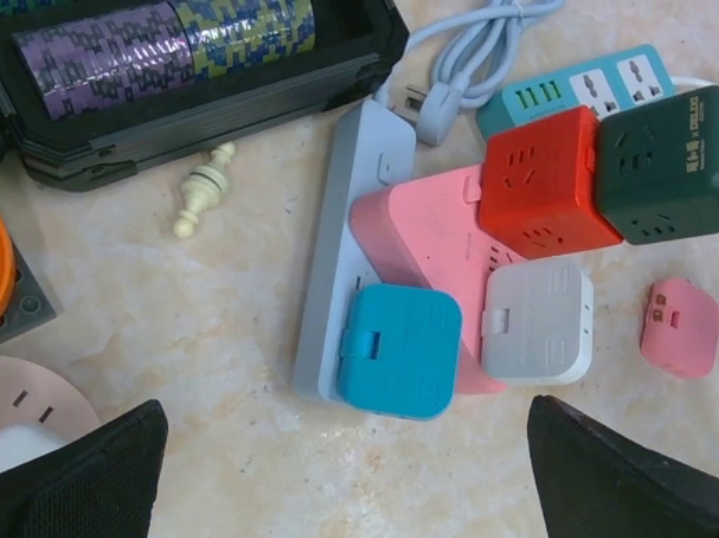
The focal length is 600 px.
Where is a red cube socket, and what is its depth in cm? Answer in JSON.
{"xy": [538, 216], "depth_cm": 31.8}
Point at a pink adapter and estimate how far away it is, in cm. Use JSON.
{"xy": [429, 246], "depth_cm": 31.5}
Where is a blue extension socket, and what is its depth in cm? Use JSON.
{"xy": [616, 82], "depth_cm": 42.6}
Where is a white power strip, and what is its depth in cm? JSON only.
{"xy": [372, 163], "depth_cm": 33.7}
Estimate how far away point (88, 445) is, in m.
0.11
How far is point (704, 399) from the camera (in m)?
0.44
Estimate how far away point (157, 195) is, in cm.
32.5
